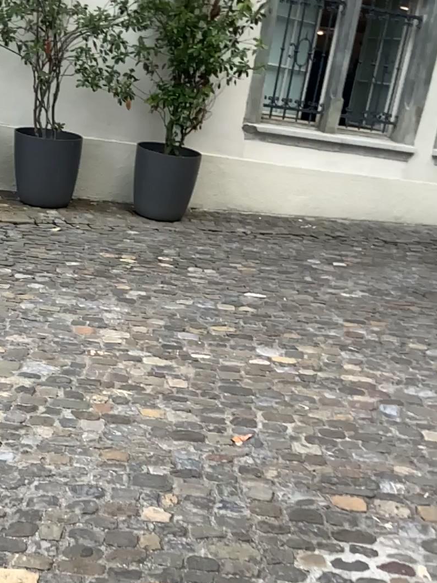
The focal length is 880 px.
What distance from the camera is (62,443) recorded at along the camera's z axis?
9.92ft

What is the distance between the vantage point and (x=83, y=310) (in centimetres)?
450

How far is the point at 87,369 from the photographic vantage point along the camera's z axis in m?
3.73

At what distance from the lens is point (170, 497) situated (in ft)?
9.05

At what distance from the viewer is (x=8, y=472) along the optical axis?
277 cm

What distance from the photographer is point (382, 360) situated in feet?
14.5

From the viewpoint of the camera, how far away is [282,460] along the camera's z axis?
10.3 feet

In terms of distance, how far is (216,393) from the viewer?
3663 millimetres
